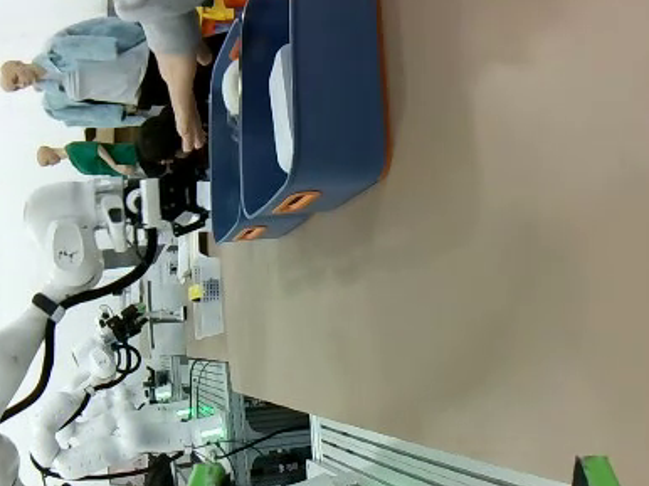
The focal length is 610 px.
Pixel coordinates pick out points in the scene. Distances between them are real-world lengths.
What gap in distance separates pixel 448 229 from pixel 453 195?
0.086 feet

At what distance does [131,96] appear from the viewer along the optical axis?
2753 millimetres

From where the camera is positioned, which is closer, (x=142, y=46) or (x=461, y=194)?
(x=461, y=194)

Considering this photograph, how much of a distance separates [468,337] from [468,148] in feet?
0.453

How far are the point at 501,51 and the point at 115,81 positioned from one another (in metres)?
2.652

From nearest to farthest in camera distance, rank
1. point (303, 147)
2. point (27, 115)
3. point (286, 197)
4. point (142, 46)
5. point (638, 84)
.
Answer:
point (638, 84) → point (303, 147) → point (286, 197) → point (142, 46) → point (27, 115)

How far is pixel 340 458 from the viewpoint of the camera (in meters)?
1.032

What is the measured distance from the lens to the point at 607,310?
0.304m

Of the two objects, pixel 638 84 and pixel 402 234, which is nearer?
pixel 638 84

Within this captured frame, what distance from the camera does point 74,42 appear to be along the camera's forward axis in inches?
104.92

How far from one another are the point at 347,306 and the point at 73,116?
2.643 meters

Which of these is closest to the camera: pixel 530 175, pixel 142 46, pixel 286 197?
pixel 530 175

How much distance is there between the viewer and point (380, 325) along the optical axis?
0.564 m

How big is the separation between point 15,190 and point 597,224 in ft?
17.120

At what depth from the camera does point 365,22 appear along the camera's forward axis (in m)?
0.562

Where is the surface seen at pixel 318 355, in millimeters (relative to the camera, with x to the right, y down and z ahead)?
(-8, 134, 716)

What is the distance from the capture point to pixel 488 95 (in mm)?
412

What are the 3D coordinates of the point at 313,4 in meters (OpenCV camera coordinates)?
(-0.013, -0.223, 0.540)

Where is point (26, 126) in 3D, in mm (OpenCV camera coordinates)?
(-2594, -1056, 4818)

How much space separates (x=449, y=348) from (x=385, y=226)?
147 mm

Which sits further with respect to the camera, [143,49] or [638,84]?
[143,49]

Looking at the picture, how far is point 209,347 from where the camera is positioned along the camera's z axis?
7.193 feet

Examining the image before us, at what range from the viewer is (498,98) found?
0.401 meters
